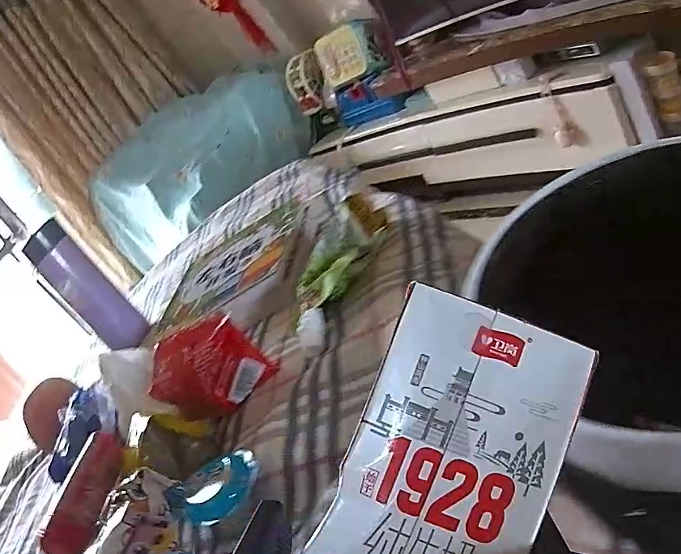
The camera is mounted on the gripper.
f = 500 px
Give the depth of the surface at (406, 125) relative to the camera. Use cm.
About 133.8 centimeters from the camera.
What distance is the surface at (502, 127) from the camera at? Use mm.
Looks like 1121 millimeters.
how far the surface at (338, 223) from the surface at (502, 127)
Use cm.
Around 91.6 centimeters, point to point.
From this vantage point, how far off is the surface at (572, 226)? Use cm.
Roughly 23.4 centimeters from the viewpoint.
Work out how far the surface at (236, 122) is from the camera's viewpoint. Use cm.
Somewhere near 169.2 centimeters.
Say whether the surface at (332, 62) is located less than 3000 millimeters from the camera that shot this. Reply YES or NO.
YES
